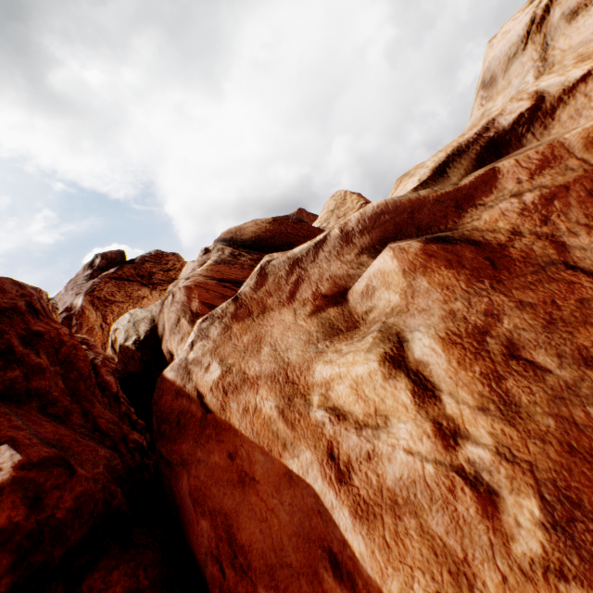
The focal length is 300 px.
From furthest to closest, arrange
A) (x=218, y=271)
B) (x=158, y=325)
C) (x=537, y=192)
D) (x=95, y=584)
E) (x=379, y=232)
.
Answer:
1. (x=158, y=325)
2. (x=218, y=271)
3. (x=379, y=232)
4. (x=537, y=192)
5. (x=95, y=584)

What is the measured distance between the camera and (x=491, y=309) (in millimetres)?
3646

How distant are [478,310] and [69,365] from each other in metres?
7.76

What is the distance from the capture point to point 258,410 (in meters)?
4.52

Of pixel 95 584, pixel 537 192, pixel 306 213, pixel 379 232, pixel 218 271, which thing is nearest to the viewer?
pixel 95 584

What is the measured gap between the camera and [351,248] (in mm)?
5266

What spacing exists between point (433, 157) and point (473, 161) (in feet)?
3.06

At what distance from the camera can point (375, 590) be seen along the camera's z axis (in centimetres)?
299

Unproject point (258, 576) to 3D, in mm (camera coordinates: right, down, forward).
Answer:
(-453, 3299, 3490)

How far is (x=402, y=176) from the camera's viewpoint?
299 inches

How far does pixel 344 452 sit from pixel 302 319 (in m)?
2.40

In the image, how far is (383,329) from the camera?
4.20 meters

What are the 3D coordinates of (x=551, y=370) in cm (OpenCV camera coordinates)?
(276, 80, 320)

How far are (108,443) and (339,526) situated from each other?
4.81 metres

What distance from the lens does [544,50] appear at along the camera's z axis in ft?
15.4

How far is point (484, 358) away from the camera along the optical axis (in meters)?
3.49

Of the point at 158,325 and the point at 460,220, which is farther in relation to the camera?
the point at 158,325

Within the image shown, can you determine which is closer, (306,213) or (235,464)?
(235,464)

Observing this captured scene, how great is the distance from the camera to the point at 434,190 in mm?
4816

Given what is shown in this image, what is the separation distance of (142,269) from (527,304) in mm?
40064

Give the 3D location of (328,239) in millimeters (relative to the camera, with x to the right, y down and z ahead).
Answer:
(593, -1057, 5500)

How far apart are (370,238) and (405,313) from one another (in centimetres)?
160

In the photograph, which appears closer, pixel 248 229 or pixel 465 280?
pixel 465 280
